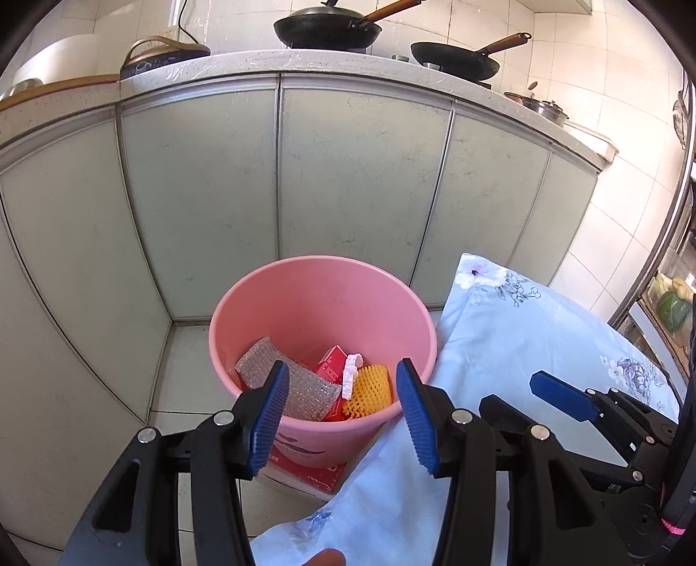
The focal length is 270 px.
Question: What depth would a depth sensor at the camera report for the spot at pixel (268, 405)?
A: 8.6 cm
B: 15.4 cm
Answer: A

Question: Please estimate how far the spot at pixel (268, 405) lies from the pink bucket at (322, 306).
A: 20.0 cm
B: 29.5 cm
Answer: B

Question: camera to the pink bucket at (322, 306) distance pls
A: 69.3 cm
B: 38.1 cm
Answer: B

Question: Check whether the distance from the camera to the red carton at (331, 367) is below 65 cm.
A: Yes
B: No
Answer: A

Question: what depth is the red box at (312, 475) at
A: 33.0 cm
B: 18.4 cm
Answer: A

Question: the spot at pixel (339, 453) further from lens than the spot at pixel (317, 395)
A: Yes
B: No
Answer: B

